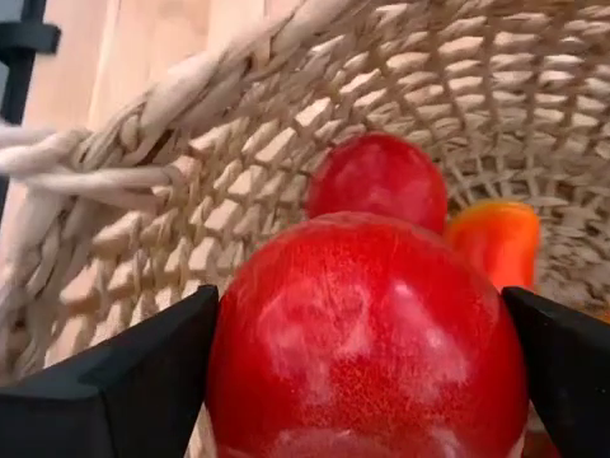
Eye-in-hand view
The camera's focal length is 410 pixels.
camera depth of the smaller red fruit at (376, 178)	22 cm
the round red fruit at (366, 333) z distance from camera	8 cm
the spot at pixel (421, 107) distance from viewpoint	25 cm
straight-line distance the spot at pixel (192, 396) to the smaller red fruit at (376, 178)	15 cm
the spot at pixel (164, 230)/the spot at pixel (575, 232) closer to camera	The spot at pixel (164, 230)
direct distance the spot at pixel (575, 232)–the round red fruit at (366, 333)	25 cm
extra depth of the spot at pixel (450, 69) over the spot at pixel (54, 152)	12 cm
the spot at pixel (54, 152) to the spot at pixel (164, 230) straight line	9 cm
